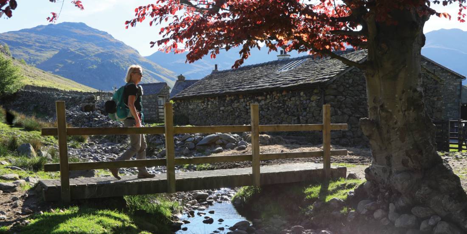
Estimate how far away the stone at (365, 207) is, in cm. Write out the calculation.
Opposite edges: (356, 206), (375, 207)
Actual span ~ 28.4 cm
Span in pixels = sqrt((375 - 356)**2 + (207 - 206)**2) = 19 px
Focal length ~ 340 px
Distance = focal length * actual span / span in pixels = 340 * 28.4 / 19 = 508.2 cm
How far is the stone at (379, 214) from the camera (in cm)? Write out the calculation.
Opposite edges: (373, 214), (386, 214)
Actual span ~ 19.7 cm
Span in pixels = 386 - 373 = 13 px
Distance = focal length * actual span / span in pixels = 340 * 19.7 / 13 = 515.2 cm
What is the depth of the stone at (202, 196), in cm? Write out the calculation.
Opposite edges: (195, 196), (209, 196)
Actual span ~ 33.0 cm
Span in pixels = 209 - 195 = 14 px
Distance = focal length * actual span / span in pixels = 340 * 33.0 / 14 = 801.4 cm
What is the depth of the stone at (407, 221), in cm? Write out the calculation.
Opposite edges: (394, 222), (417, 222)
Actual span ~ 31.1 cm
Span in pixels = 417 - 394 = 23 px
Distance = focal length * actual span / span in pixels = 340 * 31.1 / 23 = 459.7 cm
